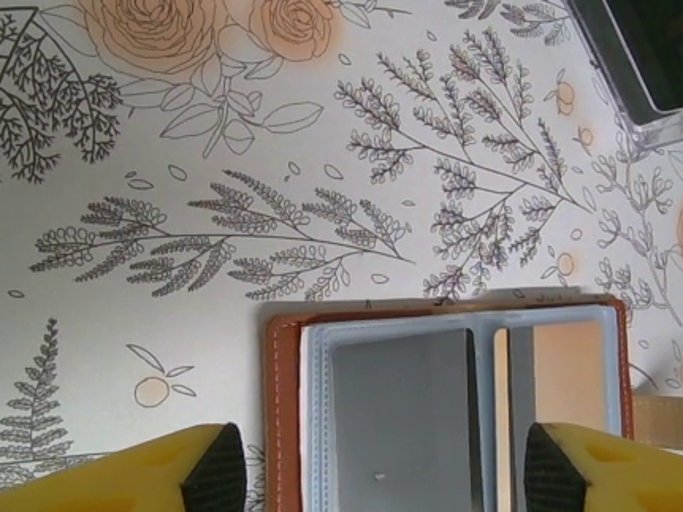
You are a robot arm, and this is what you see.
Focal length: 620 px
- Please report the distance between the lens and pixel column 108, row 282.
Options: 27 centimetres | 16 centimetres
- 16 centimetres
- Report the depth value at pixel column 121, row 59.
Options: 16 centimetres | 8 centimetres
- 16 centimetres
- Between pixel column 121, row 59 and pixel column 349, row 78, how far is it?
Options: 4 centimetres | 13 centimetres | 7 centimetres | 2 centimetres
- 7 centimetres
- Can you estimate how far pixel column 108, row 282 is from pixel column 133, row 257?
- 1 centimetre
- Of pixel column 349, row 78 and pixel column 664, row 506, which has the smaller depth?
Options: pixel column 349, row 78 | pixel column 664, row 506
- pixel column 664, row 506
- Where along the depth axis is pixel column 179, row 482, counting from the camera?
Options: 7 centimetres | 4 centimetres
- 7 centimetres
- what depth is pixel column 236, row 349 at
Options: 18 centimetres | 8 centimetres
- 18 centimetres
